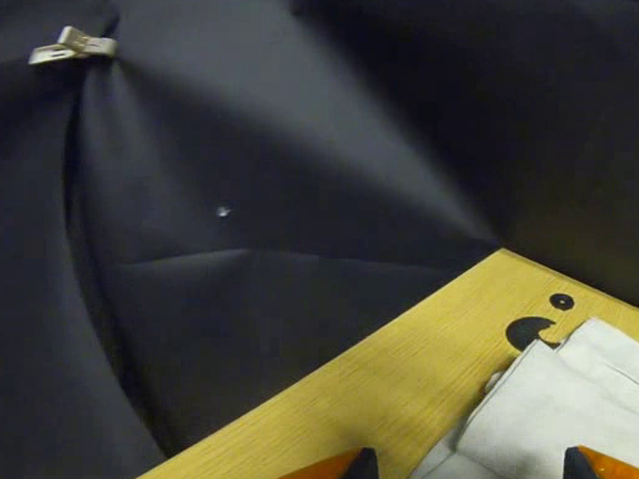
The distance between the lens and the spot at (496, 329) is 0.248 meters.
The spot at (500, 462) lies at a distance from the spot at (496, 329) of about 0.122 meters.
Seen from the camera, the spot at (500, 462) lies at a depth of 0.146 meters.
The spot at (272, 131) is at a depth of 0.371 meters.
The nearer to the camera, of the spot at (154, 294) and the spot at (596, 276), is the spot at (596, 276).
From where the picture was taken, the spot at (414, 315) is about 0.269 meters away.
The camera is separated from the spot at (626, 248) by 0.236 meters.
